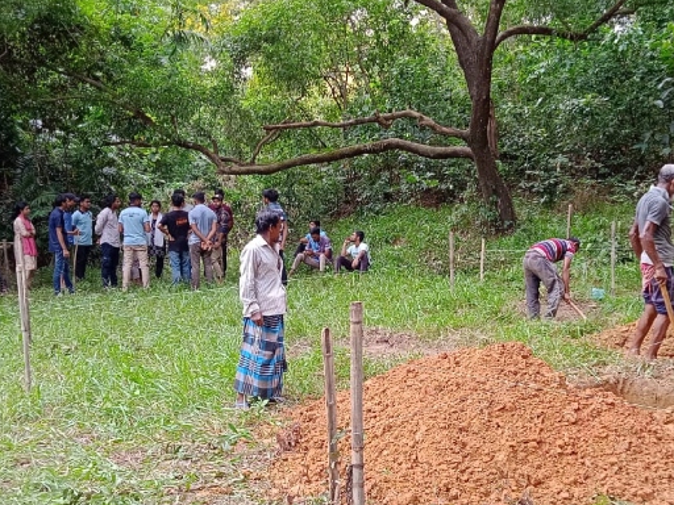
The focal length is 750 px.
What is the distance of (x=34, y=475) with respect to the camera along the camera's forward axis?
4.20 metres

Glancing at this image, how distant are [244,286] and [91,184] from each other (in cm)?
1042

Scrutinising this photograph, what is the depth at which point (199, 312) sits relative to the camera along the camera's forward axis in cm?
912

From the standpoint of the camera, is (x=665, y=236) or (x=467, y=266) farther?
(x=467, y=266)

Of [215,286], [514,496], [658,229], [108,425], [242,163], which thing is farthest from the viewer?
[242,163]

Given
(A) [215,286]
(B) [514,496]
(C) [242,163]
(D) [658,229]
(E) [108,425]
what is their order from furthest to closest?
(C) [242,163] → (A) [215,286] → (D) [658,229] → (E) [108,425] → (B) [514,496]

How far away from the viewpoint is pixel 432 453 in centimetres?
403

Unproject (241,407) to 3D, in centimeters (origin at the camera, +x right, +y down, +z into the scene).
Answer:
(-68, 110, 533)

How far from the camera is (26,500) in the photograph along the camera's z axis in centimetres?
389

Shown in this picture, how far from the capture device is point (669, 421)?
4.36 m

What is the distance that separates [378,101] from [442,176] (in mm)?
2293

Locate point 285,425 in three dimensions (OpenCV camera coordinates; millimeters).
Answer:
(-344, 1145, 4945)

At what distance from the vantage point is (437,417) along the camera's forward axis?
434 centimetres

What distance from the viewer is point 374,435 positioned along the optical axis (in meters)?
4.41

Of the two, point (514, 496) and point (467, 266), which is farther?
point (467, 266)

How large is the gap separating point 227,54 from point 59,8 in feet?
14.5

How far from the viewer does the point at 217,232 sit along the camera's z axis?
1170 centimetres

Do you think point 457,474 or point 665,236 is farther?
point 665,236

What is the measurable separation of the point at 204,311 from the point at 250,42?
362 inches

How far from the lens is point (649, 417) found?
171 inches

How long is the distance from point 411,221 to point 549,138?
3.28 m

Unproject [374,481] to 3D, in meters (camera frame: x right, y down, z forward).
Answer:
(0.20, 1.21, 3.93)

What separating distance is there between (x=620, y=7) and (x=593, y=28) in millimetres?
1215
